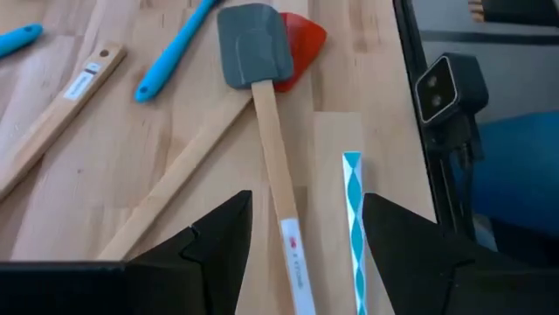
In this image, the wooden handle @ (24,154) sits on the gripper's left.
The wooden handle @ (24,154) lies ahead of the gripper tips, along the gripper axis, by 112mm.
